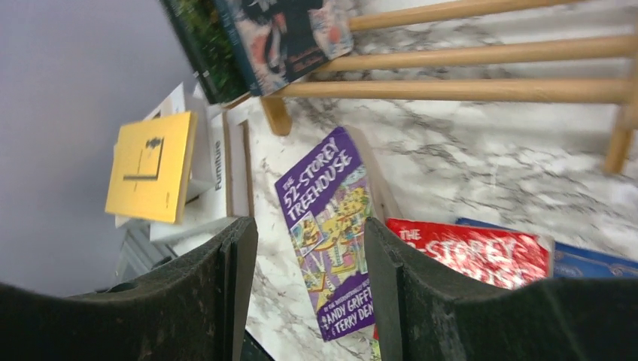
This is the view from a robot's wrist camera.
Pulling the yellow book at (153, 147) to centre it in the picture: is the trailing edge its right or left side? left
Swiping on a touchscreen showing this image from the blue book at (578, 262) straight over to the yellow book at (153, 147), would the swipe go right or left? left
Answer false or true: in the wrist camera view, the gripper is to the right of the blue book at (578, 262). false
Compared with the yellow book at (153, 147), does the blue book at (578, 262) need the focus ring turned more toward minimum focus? yes
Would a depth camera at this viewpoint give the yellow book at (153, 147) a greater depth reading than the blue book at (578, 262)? yes
